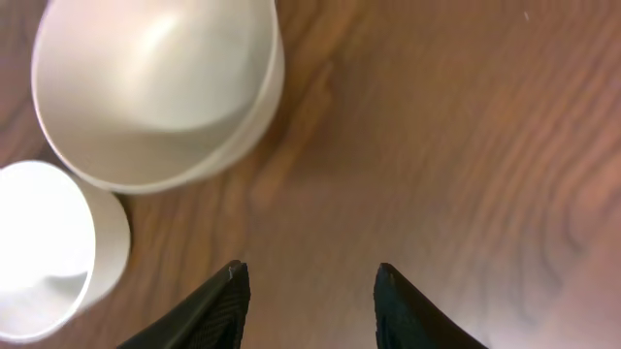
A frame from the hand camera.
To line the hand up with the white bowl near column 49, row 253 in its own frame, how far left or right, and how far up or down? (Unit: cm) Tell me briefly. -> The gripper should go 21.8 cm left and 9.9 cm down.
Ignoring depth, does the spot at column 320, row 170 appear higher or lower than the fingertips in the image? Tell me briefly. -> In the image, the spot at column 320, row 170 appears higher than the fingertips.
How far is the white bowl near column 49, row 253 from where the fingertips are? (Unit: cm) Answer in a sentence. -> The separation between the fingertips and the white bowl near column 49, row 253 measures 27.6 cm.
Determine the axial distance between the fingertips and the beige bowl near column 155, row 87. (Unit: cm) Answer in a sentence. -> The axial distance from the jaws to the beige bowl near column 155, row 87 is 18.8 cm.
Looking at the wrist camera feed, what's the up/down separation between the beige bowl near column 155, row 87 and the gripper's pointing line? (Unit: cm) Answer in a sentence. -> On the wrist cam picture, the beige bowl near column 155, row 87 is away from where the fingers aim, vertically, by 2.9 cm up.
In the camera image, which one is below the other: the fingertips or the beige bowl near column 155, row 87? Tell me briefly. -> In the camera image, the fingertips are below the beige bowl near column 155, row 87.
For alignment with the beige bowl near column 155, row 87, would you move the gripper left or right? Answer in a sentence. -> Measured against the claw, the beige bowl near column 155, row 87 lies left.
